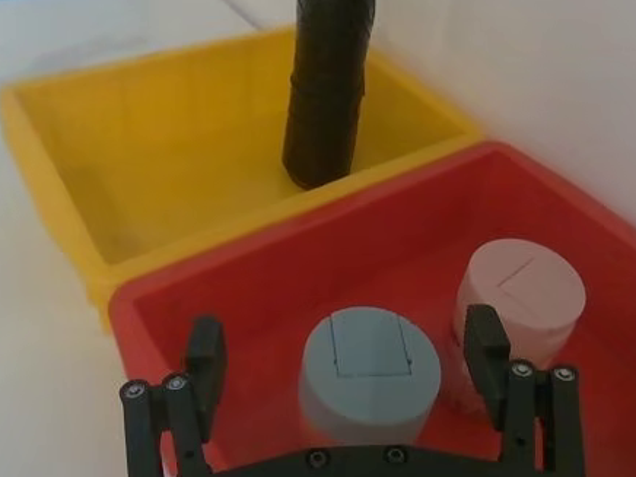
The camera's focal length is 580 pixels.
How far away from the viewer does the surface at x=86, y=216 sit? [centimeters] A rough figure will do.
36 centimeters
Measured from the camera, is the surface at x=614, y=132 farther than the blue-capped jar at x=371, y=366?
yep
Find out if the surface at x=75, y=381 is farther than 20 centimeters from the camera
yep
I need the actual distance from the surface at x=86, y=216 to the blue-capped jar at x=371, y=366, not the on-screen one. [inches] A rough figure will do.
9 inches
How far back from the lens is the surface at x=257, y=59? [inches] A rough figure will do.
16 inches
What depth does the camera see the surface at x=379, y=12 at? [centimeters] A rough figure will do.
42 centimeters
